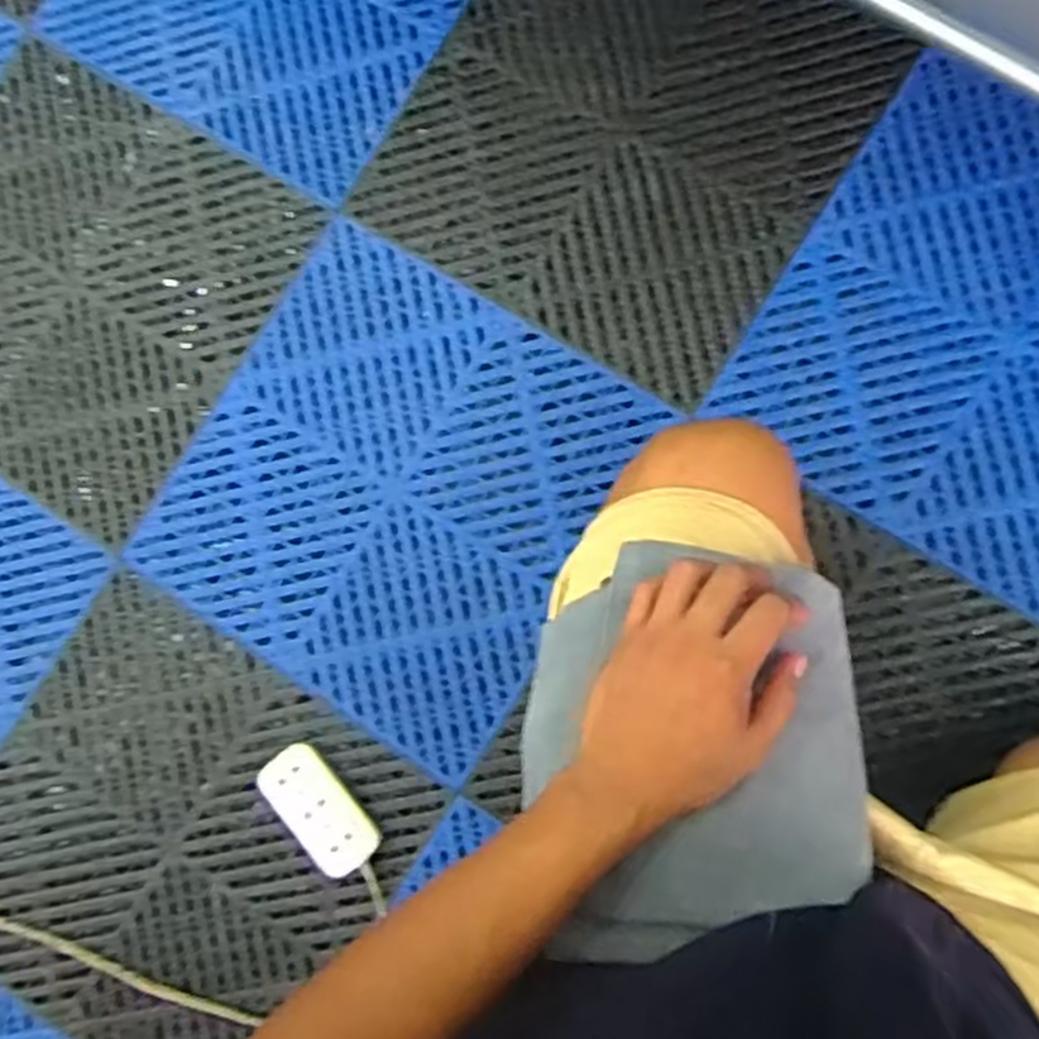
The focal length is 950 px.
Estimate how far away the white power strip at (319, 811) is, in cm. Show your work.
Edges: (274, 756), (363, 867)
True size: about 12.9 cm
Size in pixels = sqrt((363 - 274)^2 + (867 - 756)^2) = 142 px
Depth = focal length * true size / size in pixels = 950 * 12.9 / 142 = 86.3 cm
